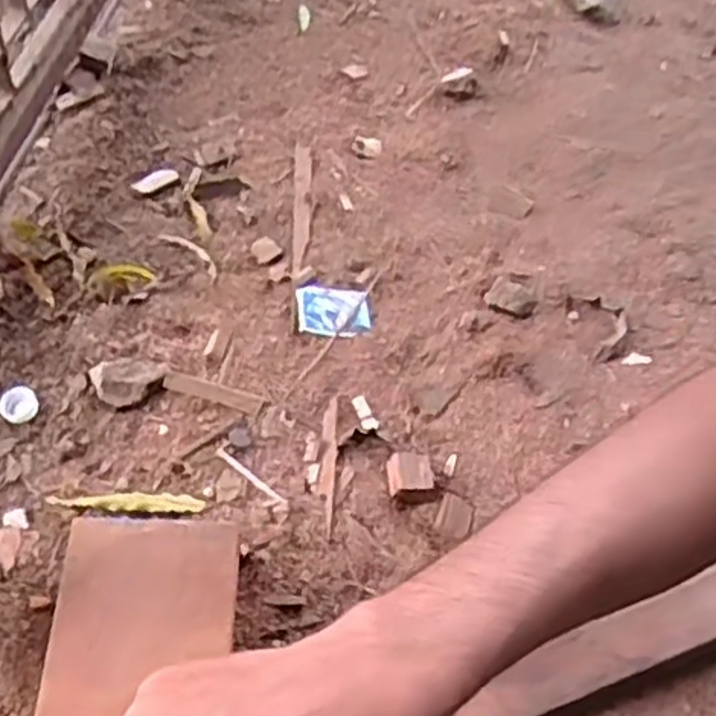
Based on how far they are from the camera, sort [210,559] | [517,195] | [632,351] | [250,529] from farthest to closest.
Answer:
[517,195] → [632,351] → [250,529] → [210,559]

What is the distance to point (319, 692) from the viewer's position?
0.994ft

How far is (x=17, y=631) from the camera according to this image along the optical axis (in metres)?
0.598

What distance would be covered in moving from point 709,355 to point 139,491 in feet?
1.792

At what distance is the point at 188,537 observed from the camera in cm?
60.0

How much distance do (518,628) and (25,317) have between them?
1.928ft

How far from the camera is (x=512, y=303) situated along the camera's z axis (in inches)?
33.53

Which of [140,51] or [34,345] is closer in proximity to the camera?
[34,345]

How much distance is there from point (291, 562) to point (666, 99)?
762 millimetres

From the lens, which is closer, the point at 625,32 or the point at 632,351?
the point at 632,351

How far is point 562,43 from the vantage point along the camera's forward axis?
115.1cm

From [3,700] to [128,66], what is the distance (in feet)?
2.465

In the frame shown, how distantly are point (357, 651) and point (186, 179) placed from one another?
695 mm

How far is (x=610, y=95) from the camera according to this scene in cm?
110.1

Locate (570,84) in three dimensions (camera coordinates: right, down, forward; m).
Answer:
(0.256, -0.331, 1.108)

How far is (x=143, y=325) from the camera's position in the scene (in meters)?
0.789

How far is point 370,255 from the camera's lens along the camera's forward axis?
0.868 meters

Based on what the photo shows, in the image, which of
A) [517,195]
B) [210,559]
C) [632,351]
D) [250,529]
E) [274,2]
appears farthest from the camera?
[274,2]

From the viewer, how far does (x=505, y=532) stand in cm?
36.2

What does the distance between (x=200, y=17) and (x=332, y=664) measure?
0.983 meters

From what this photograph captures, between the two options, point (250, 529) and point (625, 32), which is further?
point (625, 32)

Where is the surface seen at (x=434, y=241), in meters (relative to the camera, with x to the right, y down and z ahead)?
(0.076, -0.116, 0.898)

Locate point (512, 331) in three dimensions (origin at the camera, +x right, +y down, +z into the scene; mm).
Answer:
(143, -24, 833)
